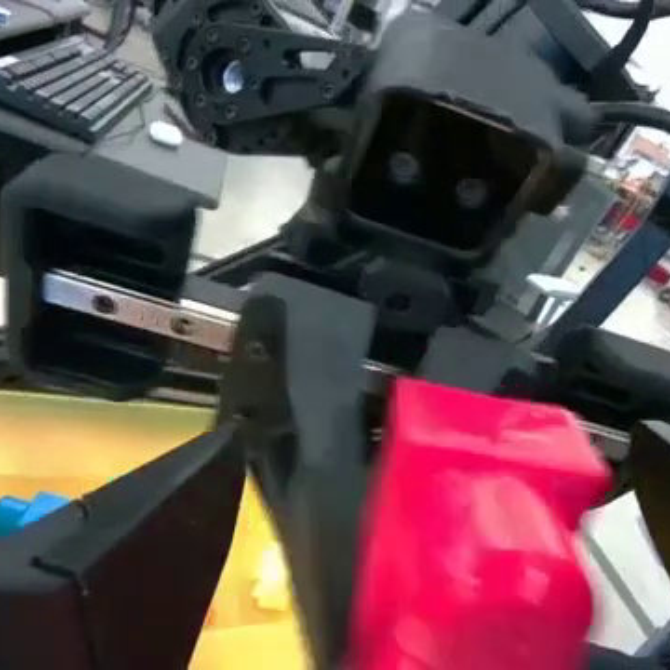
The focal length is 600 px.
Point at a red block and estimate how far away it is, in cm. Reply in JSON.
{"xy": [479, 525], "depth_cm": 7.9}
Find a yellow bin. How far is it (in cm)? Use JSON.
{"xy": [30, 464], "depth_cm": 42.7}
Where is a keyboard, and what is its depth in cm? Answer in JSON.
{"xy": [66, 79], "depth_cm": 88.4}
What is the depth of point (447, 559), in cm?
7.8
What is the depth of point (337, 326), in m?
0.14
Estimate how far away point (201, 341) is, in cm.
15.6
